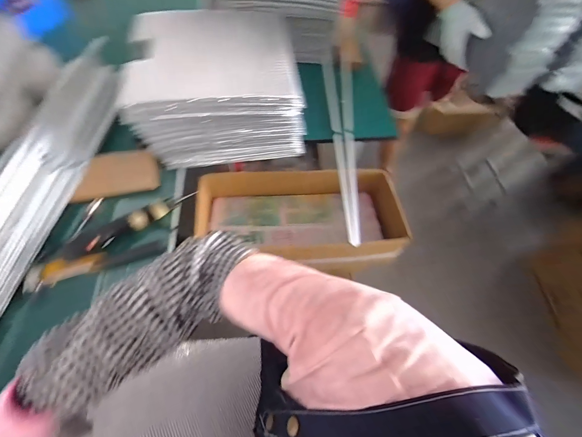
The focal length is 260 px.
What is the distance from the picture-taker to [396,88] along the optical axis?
1008 mm

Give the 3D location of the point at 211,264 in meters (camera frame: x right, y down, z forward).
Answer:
(-0.096, 0.055, 0.313)

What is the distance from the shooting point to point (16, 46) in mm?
605

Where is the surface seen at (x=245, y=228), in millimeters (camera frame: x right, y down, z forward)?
(-145, 30, 824)

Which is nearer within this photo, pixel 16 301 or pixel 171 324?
pixel 171 324

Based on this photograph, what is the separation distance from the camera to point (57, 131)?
581mm

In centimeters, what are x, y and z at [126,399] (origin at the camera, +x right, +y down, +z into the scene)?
(-25.4, 27.8, 39.9)

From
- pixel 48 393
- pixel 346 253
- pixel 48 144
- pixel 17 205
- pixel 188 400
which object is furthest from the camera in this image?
pixel 346 253

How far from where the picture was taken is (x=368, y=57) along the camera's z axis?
2.725 feet

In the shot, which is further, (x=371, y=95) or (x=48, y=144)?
(x=371, y=95)

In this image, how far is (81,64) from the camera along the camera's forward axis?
670 millimetres

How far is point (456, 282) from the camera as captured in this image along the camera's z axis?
1.098 metres

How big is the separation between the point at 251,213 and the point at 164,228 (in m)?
0.319

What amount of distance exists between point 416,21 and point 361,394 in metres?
1.096

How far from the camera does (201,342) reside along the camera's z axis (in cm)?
50.4

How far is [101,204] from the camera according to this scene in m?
0.582

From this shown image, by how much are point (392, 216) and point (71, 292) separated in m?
0.808

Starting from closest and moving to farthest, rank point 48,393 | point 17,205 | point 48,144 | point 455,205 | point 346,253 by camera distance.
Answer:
1. point 48,393
2. point 17,205
3. point 48,144
4. point 346,253
5. point 455,205

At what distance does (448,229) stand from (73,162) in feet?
4.835

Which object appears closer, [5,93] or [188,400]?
[188,400]

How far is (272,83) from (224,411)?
655 millimetres

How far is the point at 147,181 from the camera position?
804 mm

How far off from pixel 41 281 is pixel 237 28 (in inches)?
27.13
